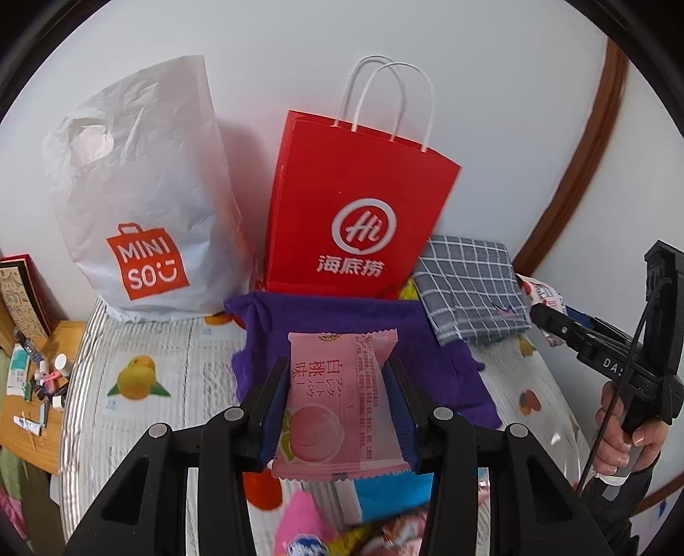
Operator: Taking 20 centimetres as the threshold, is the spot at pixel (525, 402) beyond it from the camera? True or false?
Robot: True
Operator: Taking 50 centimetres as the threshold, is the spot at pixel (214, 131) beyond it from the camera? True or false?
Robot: False
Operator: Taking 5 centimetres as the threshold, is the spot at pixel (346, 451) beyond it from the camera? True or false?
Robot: True
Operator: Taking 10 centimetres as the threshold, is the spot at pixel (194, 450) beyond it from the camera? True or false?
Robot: False
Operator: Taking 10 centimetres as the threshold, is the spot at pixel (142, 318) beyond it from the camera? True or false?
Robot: True
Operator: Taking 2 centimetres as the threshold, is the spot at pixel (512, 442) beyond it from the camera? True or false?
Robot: True
